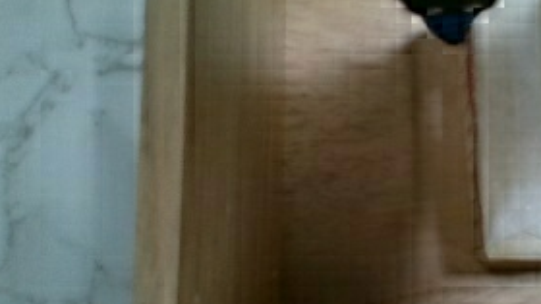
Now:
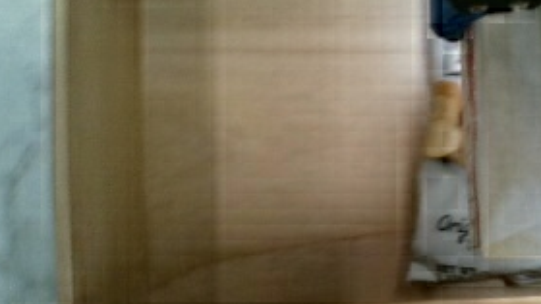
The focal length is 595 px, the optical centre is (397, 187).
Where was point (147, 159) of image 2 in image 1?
[293, 92]
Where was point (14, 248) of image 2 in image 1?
[12, 255]
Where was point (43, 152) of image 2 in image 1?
[84, 82]
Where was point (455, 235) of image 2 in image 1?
out of view
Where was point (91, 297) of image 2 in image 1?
out of view
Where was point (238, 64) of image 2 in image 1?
out of view
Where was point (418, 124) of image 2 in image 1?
out of view
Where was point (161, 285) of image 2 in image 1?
out of view
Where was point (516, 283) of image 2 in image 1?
out of view
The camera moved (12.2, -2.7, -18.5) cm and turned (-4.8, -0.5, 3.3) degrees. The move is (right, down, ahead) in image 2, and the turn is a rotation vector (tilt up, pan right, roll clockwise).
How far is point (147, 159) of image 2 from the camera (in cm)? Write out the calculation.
Same point in image 1: (293, 92)
Lens distortion: small
With the camera's turn undone = (293, 92) rotated by (4.8, 0.5, -3.3) degrees = (290, 46)
Parallax in x = 290 − 147 = 143 px
Pixels from centre = 290 − 397 = -107 px
Depth = (focal length × move right − pixels from centre × move ahead) / parallax = (595 × 12.2 − (-107) × (-18.5)) / 143 = (7259 − 1979.5) / 143 = 5279.5 / 143 = 36.9 cm
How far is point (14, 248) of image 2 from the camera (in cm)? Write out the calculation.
Same point in image 1: (12, 255)
Lens distortion: small
With the camera's turn undone = (12, 255) rotated by (4.8, 0.5, -3.3) degrees = (25, 226)
Parallax in y = 226 − 248 = -22 px
Pixels from centre = 226 − 187 = 39 px
Depth = (focal length × move down − pixels from centre × move ahead) / parallax = (595 × (-2.7) − 39 × (-18.5)) / (-22) = (-1606.5 − (-721.5)) / (-22) = -885 / (-22) = 40.2 cm
